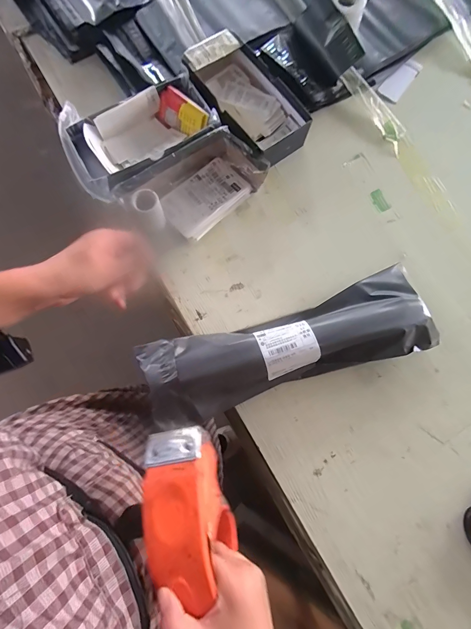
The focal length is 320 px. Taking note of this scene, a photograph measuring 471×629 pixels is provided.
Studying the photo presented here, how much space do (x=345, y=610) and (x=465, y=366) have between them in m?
0.480

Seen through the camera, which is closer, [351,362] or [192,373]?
[192,373]

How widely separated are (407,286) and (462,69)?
1.568 ft

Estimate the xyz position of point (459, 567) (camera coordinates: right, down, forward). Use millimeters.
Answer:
(304, 342, 437)

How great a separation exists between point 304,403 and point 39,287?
1.214ft

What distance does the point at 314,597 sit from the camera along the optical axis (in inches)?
37.85

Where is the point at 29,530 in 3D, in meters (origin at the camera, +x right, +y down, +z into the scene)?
(-0.140, 0.147, 0.220)

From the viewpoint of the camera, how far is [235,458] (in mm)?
1246

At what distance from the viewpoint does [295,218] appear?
0.548m

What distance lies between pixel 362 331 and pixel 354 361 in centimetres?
5.0

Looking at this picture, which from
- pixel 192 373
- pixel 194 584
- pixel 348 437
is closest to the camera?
pixel 194 584

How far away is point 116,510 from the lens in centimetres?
34.1

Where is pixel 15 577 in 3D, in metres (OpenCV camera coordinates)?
(-0.134, 0.159, 0.196)

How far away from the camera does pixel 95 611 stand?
221mm

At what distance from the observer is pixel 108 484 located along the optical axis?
35.6cm

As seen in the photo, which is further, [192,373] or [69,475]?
[192,373]

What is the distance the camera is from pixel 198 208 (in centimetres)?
53.2

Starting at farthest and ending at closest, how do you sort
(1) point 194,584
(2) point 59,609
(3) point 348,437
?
1. (3) point 348,437
2. (1) point 194,584
3. (2) point 59,609

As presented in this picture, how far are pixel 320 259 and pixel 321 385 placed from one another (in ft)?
0.658

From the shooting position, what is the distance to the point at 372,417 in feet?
1.565

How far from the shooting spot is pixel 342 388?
485 millimetres

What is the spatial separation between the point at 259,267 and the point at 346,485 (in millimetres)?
343

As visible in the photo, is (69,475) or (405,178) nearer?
(69,475)
